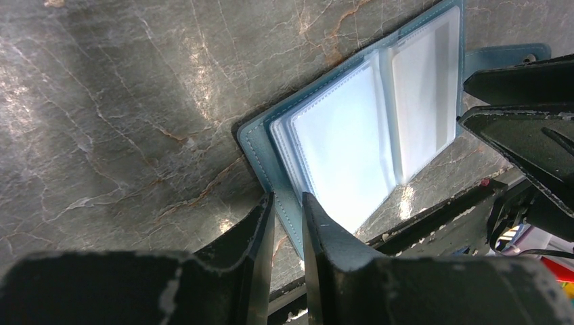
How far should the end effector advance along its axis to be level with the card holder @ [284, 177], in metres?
approx. 0.008 metres
